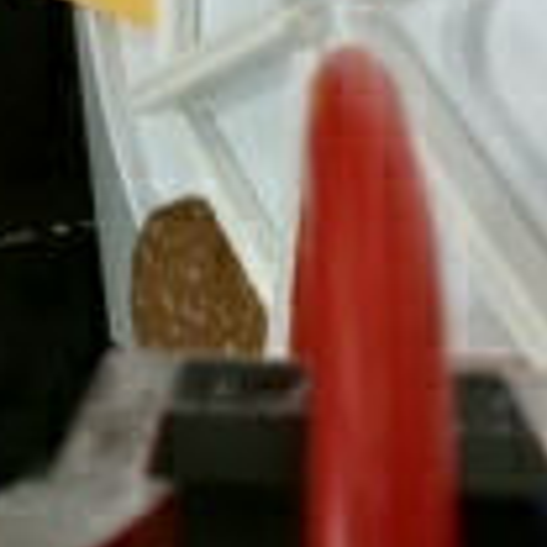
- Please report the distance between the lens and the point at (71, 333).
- 53.3 cm.
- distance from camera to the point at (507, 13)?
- 14.3 cm.
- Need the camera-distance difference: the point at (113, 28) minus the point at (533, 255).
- 13.7 cm.
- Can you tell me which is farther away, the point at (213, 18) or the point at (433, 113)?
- The point at (213, 18).
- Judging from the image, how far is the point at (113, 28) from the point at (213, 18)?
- 5.9 cm.
